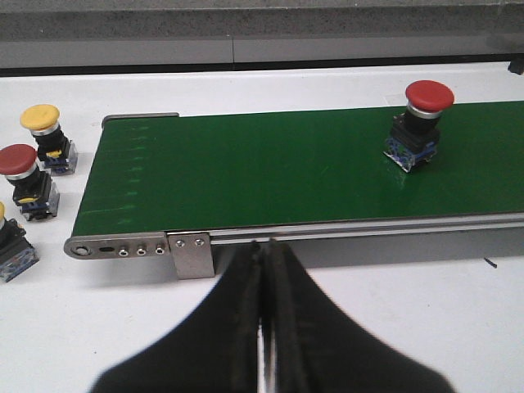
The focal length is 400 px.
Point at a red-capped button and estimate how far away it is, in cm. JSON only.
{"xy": [430, 96], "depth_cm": 32.6}
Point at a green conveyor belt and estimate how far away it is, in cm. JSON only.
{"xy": [230, 171], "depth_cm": 36.9}
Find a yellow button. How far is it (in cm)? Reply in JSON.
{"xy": [38, 116], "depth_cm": 41.1}
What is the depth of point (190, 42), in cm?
57.3
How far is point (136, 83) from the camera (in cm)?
58.1
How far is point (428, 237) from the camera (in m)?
0.405
